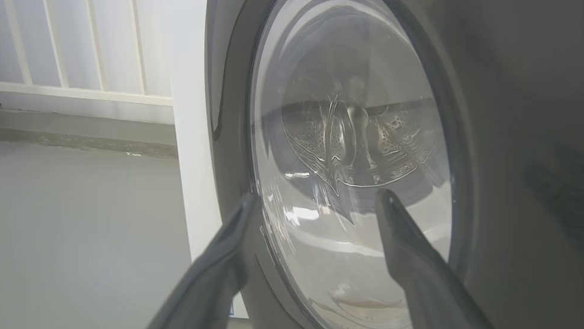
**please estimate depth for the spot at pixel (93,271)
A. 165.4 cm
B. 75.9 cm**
B

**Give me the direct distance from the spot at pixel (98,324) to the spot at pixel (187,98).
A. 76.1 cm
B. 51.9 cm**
B

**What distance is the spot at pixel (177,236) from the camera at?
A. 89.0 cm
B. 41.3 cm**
A

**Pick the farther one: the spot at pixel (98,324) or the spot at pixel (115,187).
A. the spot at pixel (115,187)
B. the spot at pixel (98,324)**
A

